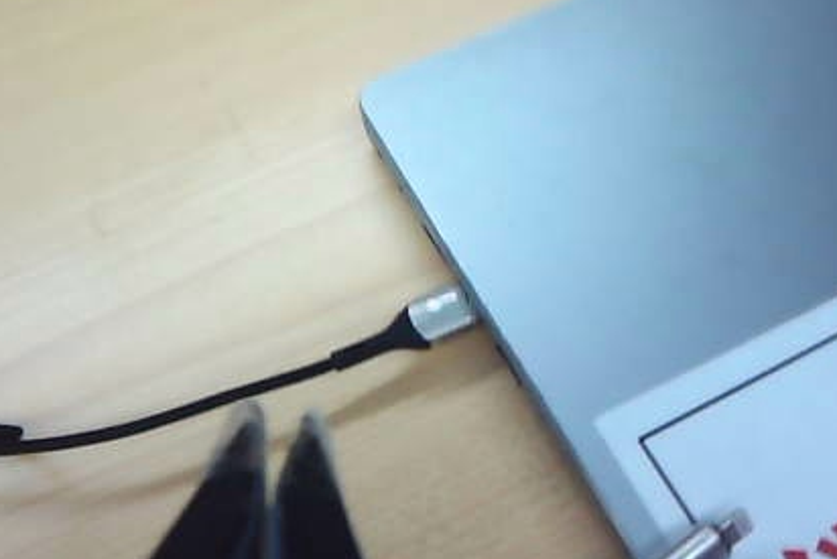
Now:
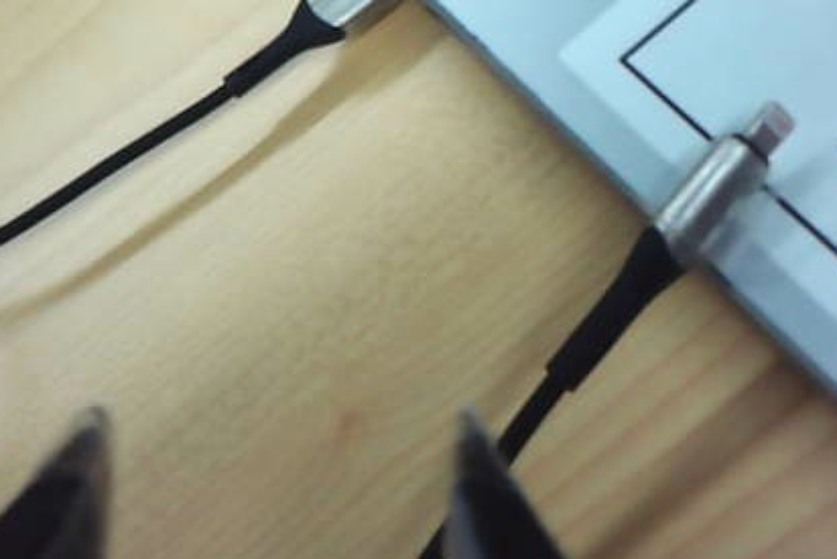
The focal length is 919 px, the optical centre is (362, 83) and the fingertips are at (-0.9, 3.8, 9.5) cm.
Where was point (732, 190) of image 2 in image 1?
out of view
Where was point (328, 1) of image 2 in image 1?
[424, 318]
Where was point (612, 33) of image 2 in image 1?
[635, 417]
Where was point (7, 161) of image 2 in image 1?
[126, 362]
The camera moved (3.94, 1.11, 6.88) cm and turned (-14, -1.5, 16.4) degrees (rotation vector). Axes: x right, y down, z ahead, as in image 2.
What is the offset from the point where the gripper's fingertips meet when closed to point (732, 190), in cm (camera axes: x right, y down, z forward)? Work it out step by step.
Match in image 1: out of view, so can't triangulate
Depth by eye ~ 13.2 cm
Right of the camera = (x - centre x) * depth / focal length = (732 - 362) * 13.2 / 919 = 5.3 cm
Down from the camera = (y - centre y) * depth / focal length = (190 - 83) * 13.2 / 919 = 1.5 cm
Offset = (right, down, depth) - fingertips = (5.3, 1.5, 13.2) - (-0.9, 3.8, 9.5) = (6.2, -2.3, 3.7) cm
Between the fingers? no
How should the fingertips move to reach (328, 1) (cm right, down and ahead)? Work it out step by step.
Match in image 1: (424, 318)
Lens distortion: small
Without the rotation = (424, 318) rotated by (14, 1.5, -16.4) degrees = (477, 62)
Parallax in x = 477 - 328 = 149 px
Pixels from centre = 477 - 362 = 115 px
Depth = (focal length * move right - pixels from centre * move ahead) / parallax = (919 * 3.94 - 115 * 6.88) / 149 = (3620.86 - 791.2) / 149 = 2829.66 / 149 = 19.0 cm
Right of the camera = (x - centre x) * depth / focal length = (328 - 362) * 19.0 / 919 = -0.7 cm
Down from the camera = (y - centre y) * depth / focal length = (1 - 83) * 19.0 / 919 = -1.7 cm
Offset = (right, down, depth) - fingertips = (-0.7, -1.7, 19.0) - (-0.9, 3.8, 9.5) = (0.2, -5.5, 9.5) cm
Between the fingers? no
